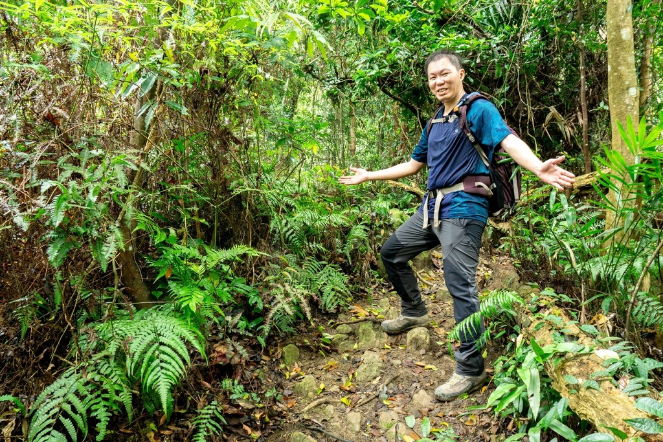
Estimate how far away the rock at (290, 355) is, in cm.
362.3
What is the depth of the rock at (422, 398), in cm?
322.1
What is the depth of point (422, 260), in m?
5.59
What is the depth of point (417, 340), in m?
3.83
